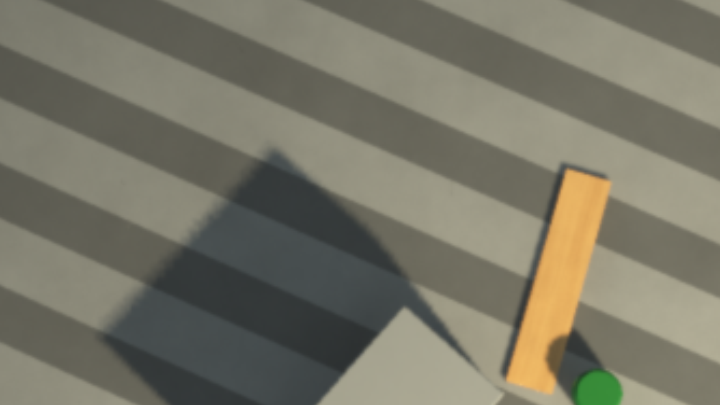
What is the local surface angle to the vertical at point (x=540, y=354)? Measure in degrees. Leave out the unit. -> 90
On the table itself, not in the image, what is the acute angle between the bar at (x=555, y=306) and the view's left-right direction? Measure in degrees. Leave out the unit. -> 73
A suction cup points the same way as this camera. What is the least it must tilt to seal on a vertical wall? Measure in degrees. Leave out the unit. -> 79
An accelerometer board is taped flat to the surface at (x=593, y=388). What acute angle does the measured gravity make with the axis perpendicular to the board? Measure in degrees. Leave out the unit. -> 1
